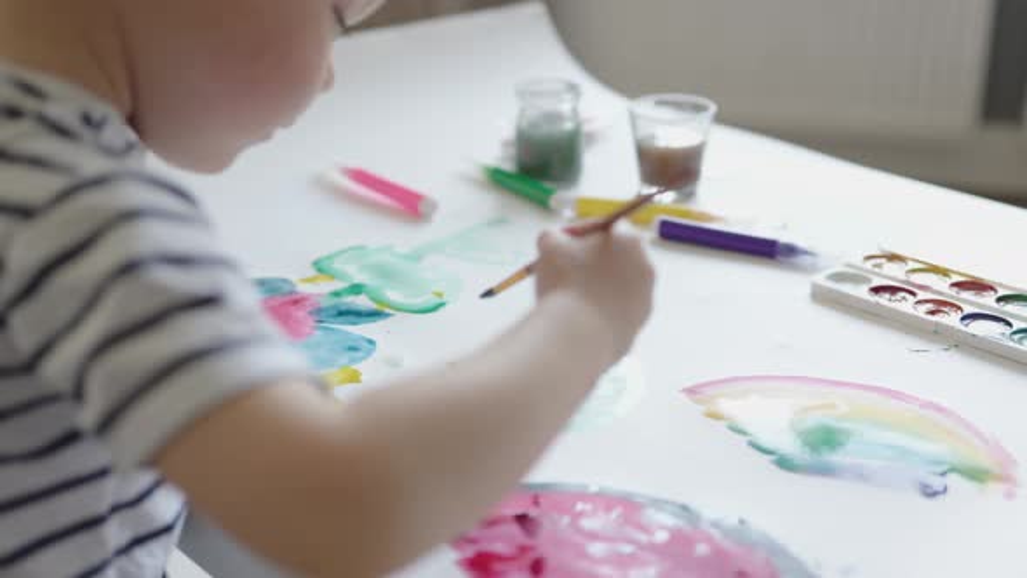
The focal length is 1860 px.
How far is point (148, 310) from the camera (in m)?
0.98
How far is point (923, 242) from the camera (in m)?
1.50
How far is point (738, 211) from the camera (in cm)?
158.8
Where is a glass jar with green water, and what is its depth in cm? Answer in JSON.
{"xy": [549, 131], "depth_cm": 165.4}
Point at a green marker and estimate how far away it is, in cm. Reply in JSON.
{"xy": [521, 185], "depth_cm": 163.7}
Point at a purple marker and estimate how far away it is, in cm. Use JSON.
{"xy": [728, 241], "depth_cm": 151.3}
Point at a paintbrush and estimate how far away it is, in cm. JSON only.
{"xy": [577, 232], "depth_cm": 114.8}
